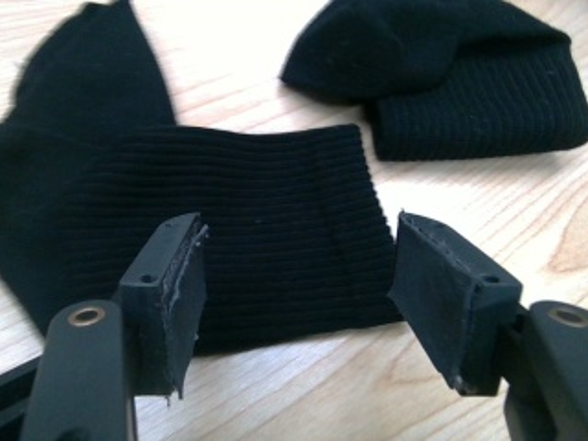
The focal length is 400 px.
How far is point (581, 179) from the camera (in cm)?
15.4
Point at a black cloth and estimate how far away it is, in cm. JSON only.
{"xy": [456, 68], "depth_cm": 15.6}
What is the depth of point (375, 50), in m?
0.148
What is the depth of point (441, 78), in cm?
15.2
